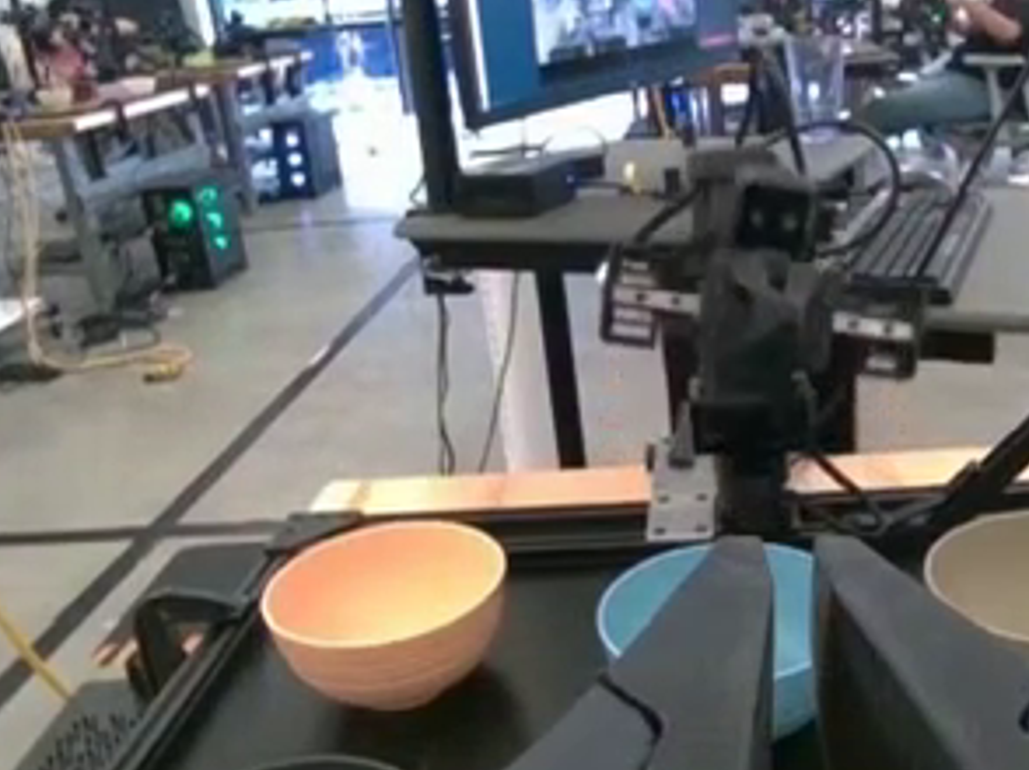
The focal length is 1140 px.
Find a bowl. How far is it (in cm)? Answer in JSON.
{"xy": [365, 656], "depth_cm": 65.9}
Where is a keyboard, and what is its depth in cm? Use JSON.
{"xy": [908, 264], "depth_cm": 126.3}
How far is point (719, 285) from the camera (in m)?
0.64
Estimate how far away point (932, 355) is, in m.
1.20
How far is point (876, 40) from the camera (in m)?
4.64
